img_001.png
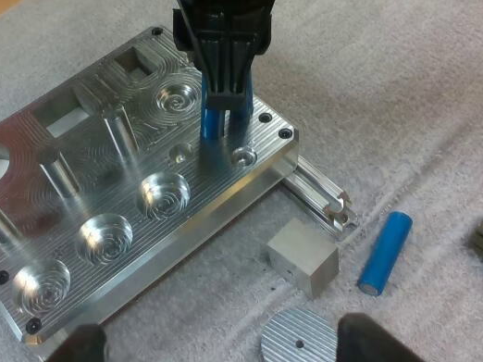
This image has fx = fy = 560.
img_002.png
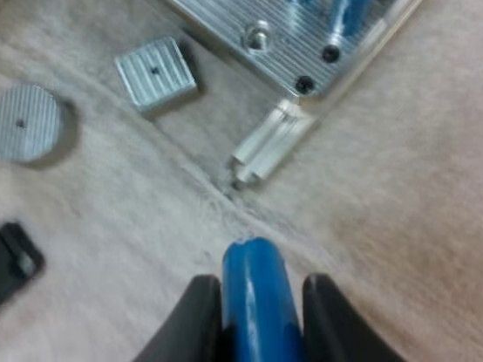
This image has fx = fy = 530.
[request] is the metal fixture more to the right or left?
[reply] Left
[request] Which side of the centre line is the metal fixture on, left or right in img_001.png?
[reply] Left
